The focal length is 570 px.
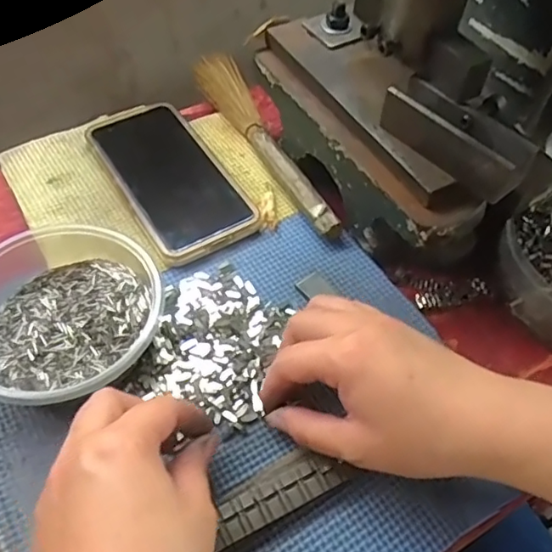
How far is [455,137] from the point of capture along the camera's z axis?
0.326 metres

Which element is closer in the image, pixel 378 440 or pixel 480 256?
pixel 378 440

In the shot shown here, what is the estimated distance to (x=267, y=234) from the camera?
1.357 ft

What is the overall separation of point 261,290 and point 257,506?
142 millimetres

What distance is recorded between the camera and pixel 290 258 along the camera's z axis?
1.312ft

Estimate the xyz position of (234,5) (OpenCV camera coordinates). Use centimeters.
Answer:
(-4.5, -29.7, 62.6)

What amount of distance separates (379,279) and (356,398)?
0.462ft

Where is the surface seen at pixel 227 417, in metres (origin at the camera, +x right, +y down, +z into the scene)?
(-0.028, 0.081, 0.325)

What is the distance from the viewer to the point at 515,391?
0.884ft

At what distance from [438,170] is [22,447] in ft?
0.942

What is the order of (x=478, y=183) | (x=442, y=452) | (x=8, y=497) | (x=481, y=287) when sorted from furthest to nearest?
(x=481, y=287), (x=478, y=183), (x=8, y=497), (x=442, y=452)

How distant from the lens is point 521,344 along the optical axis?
37.6 cm

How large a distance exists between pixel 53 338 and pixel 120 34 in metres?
0.389

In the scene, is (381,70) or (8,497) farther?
(381,70)

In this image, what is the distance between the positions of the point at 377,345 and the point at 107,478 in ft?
0.433

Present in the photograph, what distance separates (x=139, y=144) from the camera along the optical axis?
44.3cm

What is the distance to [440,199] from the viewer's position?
1.119 feet

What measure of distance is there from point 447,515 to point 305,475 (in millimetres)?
85

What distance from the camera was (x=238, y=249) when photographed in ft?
1.326

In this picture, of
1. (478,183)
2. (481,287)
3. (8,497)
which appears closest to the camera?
(8,497)

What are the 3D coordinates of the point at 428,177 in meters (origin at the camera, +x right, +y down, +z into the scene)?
(0.092, -0.059, 0.344)

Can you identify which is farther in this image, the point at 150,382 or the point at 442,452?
the point at 150,382

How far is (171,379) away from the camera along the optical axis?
33.6cm
